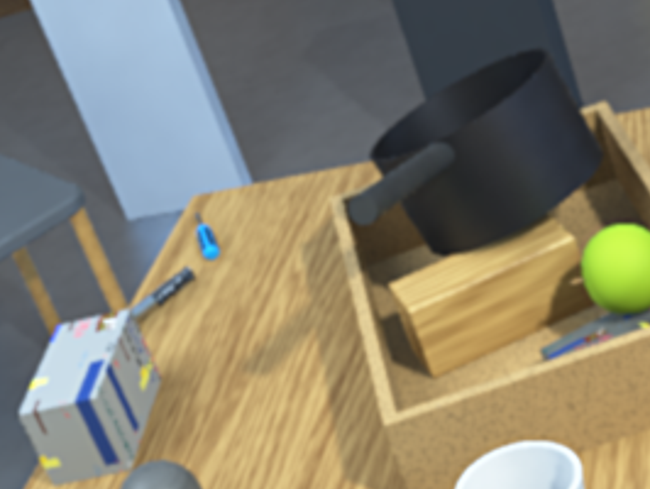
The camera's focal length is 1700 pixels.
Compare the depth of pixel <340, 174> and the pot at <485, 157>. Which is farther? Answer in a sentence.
I'd go with pixel <340, 174>.
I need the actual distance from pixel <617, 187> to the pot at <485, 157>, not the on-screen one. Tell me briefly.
Estimated: 0.8 feet.
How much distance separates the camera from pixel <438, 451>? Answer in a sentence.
It's about 3.9 feet away.
